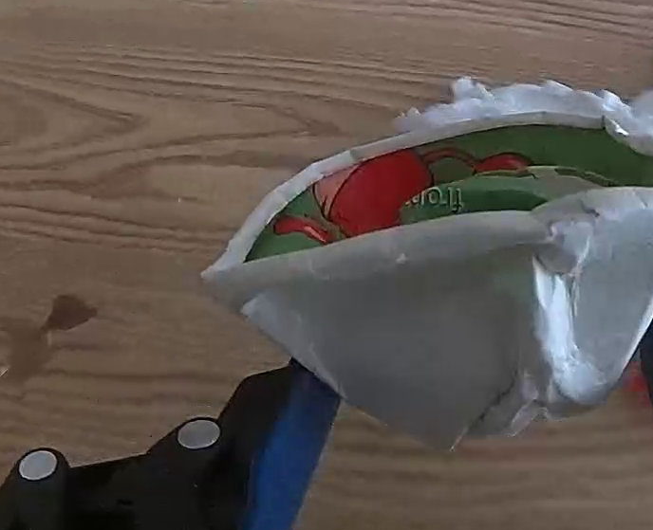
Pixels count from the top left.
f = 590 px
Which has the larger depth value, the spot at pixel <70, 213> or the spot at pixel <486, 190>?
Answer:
the spot at pixel <70, 213>
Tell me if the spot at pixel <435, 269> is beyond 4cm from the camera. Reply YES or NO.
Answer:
YES
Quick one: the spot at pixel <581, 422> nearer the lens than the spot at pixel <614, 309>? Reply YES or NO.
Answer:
NO
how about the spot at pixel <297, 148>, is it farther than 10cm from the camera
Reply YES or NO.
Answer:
YES
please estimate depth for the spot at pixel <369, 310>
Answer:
8.4cm
